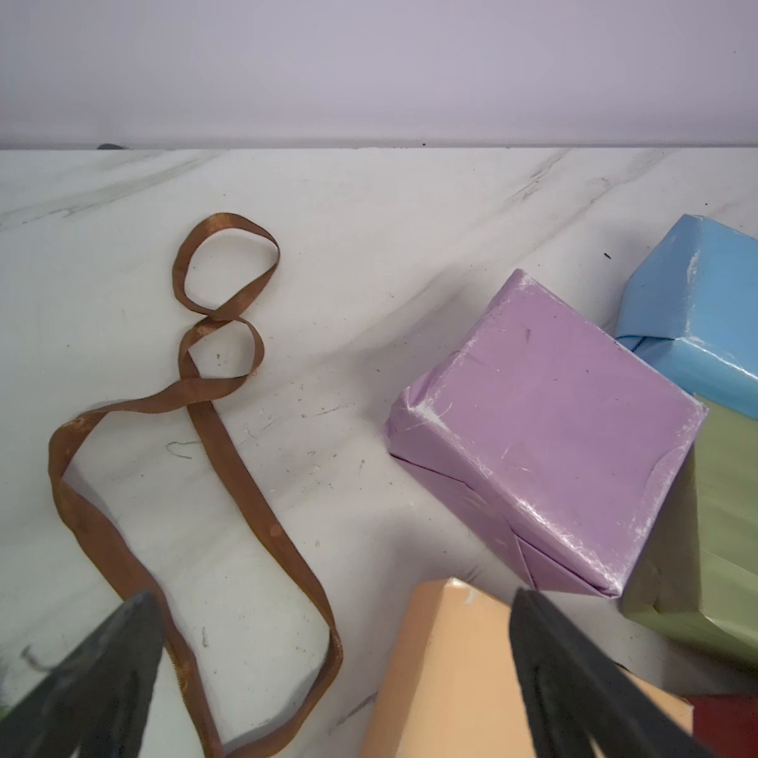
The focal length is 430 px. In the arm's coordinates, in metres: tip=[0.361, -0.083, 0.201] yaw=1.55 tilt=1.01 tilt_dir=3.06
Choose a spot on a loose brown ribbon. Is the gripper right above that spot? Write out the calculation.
Loose brown ribbon: at (244, 494)
Spot straight below the gripper: (313, 632)
Gap right in the picture ≈ -0.048 m
Gap up in the picture ≈ 0.073 m
Picture right, in the arm's axes = (cos(yaw), sin(yaw)) = (cos(1.55), sin(1.55)) = (0.021, 1.000)
Picture up, in the arm's axes = (-sin(yaw), cos(yaw)) = (-1.000, 0.021)
Move = gap right × picture right + gap up × picture up = -0.048 × (0.021, 1.000) + 0.073 × (-1.000, 0.021) = (-0.074, -0.046) m
New position = tip + move = (0.361, -0.083) + (-0.074, -0.046) = (0.287, -0.129) m
Length of the move = √((-0.074)² + (-0.046)²) = 0.087 m
Lined up (within 0.02 m)? 0.087 ≥ 0.02, so no
